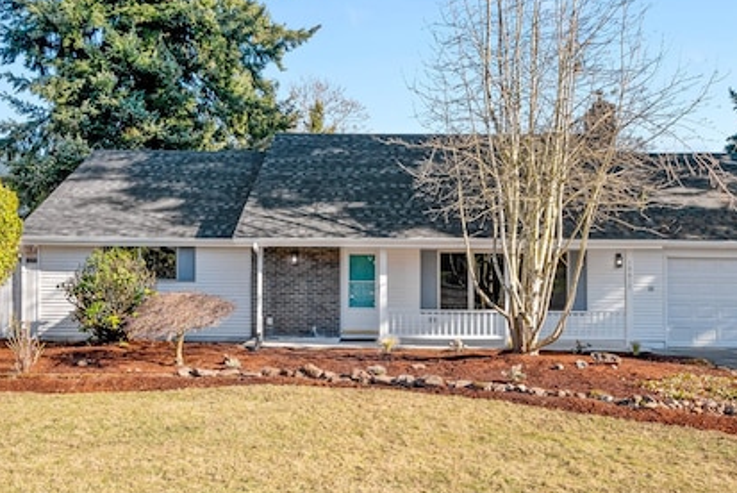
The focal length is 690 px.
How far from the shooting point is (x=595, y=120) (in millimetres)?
12049

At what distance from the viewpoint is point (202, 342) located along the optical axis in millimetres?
15413

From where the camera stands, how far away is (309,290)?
15.4 m

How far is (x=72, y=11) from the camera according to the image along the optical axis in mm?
22089

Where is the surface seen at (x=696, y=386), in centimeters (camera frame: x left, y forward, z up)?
(-465, 962, -198)

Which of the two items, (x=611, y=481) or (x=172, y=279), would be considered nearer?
(x=611, y=481)

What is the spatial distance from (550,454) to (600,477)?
0.73 m

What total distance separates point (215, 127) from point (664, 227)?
15854 millimetres

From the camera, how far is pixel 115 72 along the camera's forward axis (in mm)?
23342

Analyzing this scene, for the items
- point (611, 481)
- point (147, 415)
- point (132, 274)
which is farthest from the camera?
point (132, 274)

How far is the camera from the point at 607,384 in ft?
31.8

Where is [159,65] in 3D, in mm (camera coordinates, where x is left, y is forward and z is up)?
(6818, 23110, 5965)

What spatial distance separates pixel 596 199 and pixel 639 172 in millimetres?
2864

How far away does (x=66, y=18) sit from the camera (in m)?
22.1

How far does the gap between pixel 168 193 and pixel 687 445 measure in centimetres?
1374

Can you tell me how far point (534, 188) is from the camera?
11730 millimetres

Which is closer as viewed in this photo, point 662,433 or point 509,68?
point 662,433

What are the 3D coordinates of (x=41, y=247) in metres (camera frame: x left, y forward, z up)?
(7.25, 16.11, 0.00)

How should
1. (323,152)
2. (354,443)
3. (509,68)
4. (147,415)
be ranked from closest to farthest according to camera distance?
(354,443)
(147,415)
(509,68)
(323,152)

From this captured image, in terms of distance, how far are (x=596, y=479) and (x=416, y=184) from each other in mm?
9519

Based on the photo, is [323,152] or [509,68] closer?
[509,68]

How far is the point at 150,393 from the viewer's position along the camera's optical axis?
9.48 m

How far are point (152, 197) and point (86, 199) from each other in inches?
61.1
